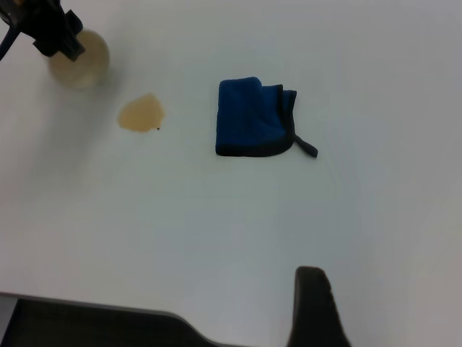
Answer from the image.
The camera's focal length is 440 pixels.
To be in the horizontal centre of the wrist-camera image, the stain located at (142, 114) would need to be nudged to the right.
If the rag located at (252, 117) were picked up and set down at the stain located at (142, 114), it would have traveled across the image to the left.
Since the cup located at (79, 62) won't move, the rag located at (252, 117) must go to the left in the image to meet it.
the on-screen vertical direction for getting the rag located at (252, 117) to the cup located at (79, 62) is up
